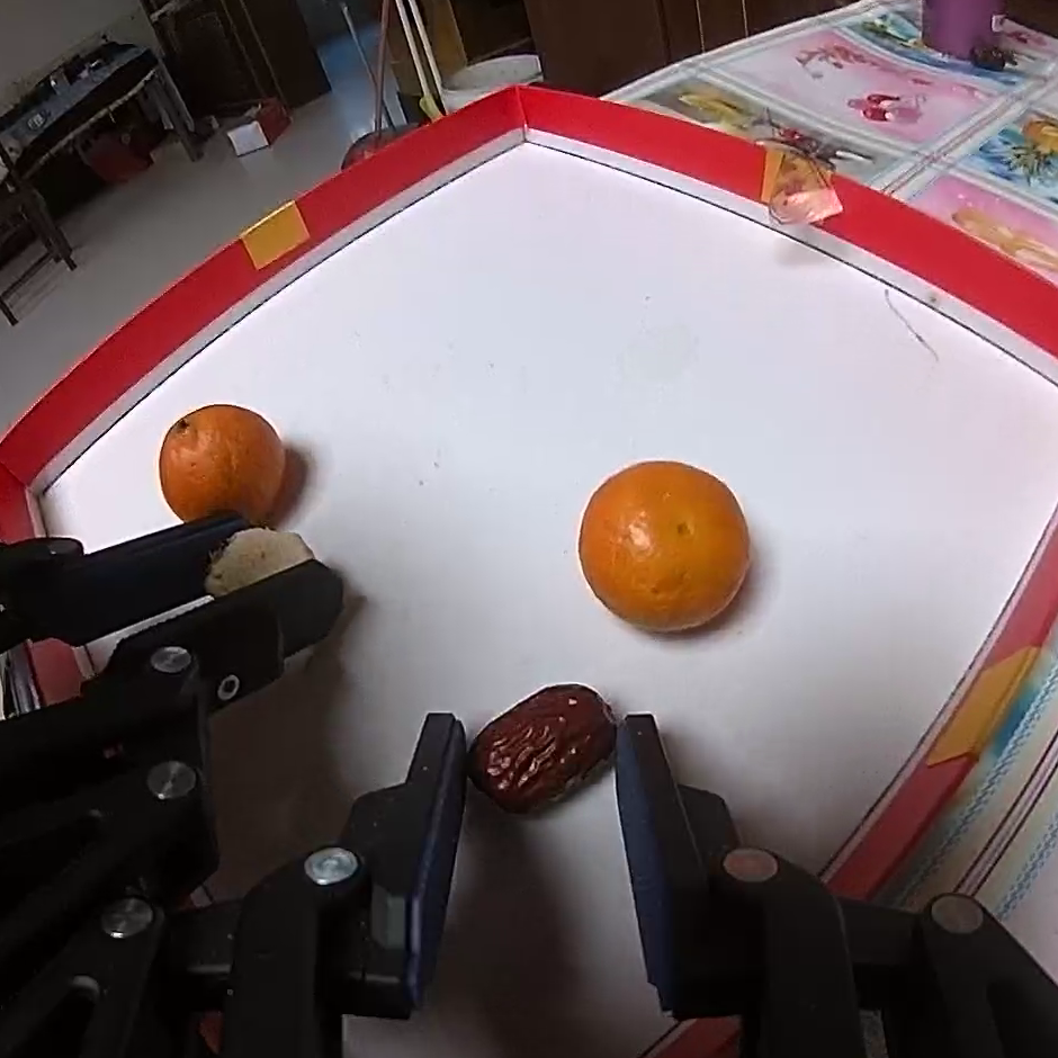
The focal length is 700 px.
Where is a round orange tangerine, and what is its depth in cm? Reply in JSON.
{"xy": [662, 532], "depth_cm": 12.1}
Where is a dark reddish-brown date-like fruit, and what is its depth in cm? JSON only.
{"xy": [537, 751], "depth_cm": 11.7}
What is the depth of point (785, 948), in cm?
6.4
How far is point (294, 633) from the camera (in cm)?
13.5
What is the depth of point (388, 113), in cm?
197.1
